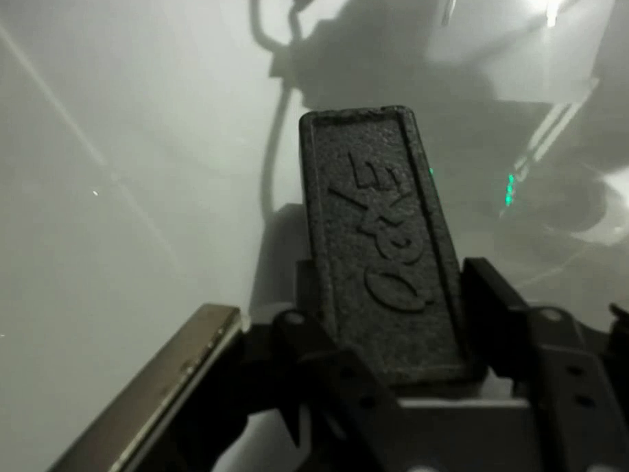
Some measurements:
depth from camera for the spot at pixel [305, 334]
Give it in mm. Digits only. 115
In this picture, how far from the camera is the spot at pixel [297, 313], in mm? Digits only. 124
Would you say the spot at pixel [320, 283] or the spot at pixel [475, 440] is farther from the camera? spot at pixel [320, 283]
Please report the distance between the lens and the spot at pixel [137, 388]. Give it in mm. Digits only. 95
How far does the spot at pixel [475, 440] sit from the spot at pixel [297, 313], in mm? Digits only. 51
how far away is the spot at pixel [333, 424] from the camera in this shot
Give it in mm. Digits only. 85
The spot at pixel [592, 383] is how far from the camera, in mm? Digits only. 95
